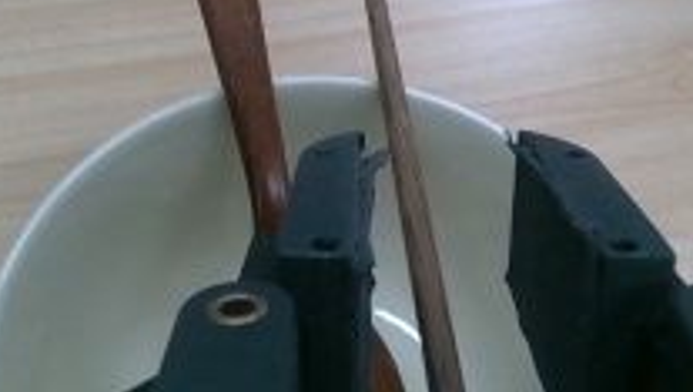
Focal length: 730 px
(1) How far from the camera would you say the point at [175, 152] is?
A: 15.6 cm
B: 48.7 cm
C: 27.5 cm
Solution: A
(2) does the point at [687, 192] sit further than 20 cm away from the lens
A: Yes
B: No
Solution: A
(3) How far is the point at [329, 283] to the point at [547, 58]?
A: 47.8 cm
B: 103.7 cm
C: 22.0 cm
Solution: C
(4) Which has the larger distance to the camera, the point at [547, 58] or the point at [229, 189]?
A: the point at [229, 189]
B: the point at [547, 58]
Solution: B
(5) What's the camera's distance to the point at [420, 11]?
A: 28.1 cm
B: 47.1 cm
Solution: A
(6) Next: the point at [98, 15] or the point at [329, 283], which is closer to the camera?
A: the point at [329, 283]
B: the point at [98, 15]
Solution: A
